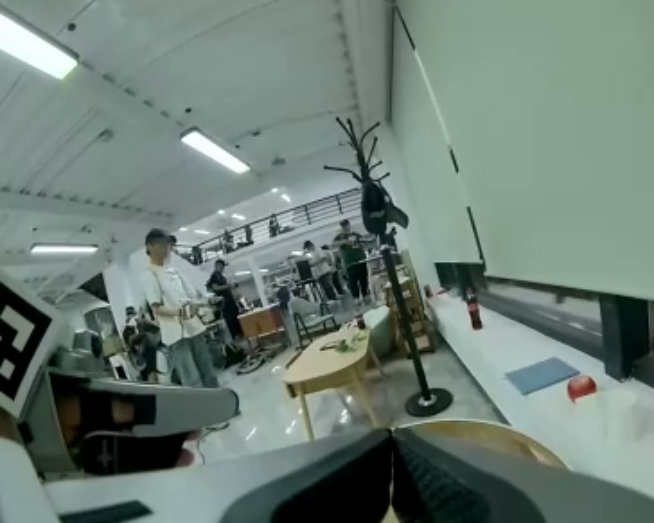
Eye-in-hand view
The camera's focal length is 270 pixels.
Which of these is closer to the viewer: the point at column 547, row 311 or the point at column 451, row 187?
A) the point at column 451, row 187
B) the point at column 547, row 311
B) the point at column 547, row 311
Which of these is closer to the viewer: the point at column 347, row 425 or the point at column 187, row 202?
A) the point at column 347, row 425
B) the point at column 187, row 202
A) the point at column 347, row 425
Which of these is closer to the viewer: the point at column 171, row 203 or the point at column 464, row 225?
A) the point at column 171, row 203
B) the point at column 464, row 225
B) the point at column 464, row 225
Please determine how far apart the point at column 347, row 425 and the point at column 464, row 225 are.
A) 0.49 m
B) 0.29 m
C) 0.85 m
D) 1.46 m
D) 1.46 m
What is the distance between the camera and the point at column 164, row 203?
A) 2.57 m
B) 4.37 m
B) 4.37 m
Work out how far the point at column 451, row 187 is from the point at column 547, row 311.
A) 0.92 m
B) 1.84 m
A) 0.92 m
